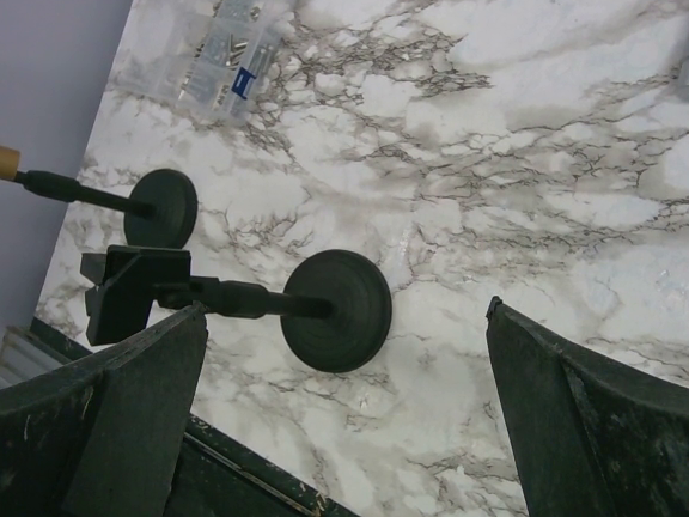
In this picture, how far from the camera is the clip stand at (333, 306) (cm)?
41.0

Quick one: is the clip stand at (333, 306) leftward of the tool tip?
yes

